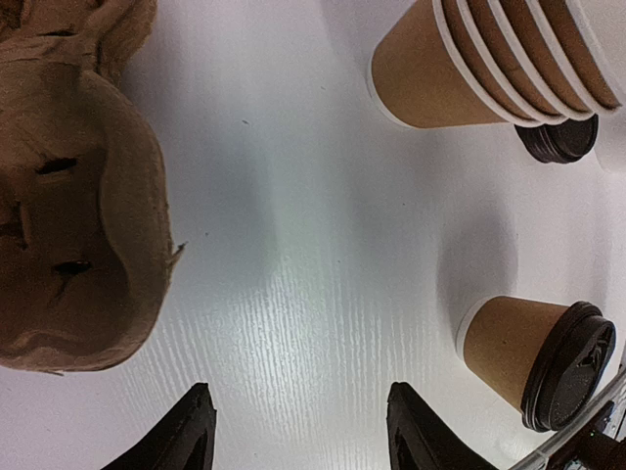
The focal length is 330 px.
In a left-to-right scan of the image, is the coffee at column 538, row 363 met before or after the midpoint? Answer: after
To come at the coffee at column 538, row 363 from its side facing away from the gripper, should you approach it from its right or left, in the camera's view? Answer: right
